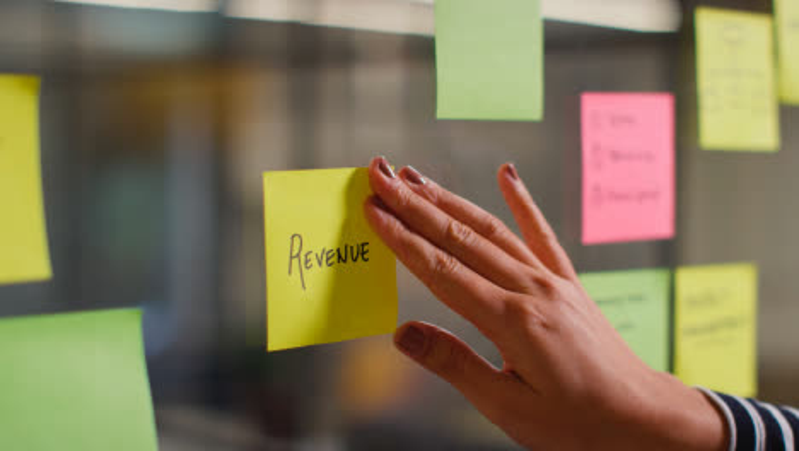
| measured distance the green note with writing near (635, 310) to the pink sticky note near (627, 166) | 3.0 in |
| the pink sticky note near (627, 166) major axis length | 3.0 in |
| estimated width of the yellow sticky note near (325, 260) | 2.7 in |
